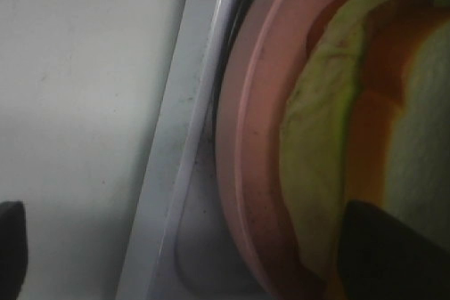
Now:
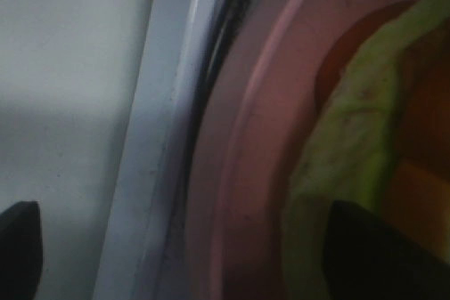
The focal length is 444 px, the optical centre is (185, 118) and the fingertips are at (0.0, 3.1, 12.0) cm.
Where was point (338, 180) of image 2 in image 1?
[320, 103]
